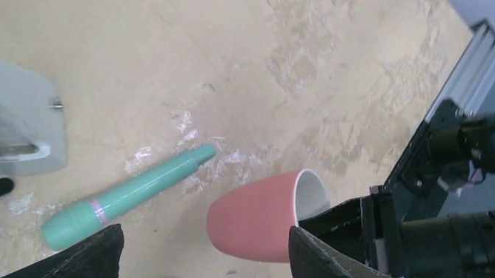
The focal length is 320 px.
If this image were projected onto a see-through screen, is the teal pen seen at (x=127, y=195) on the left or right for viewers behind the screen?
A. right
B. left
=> A
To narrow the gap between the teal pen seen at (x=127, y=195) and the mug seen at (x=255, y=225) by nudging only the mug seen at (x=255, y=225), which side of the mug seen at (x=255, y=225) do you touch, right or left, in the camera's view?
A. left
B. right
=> B
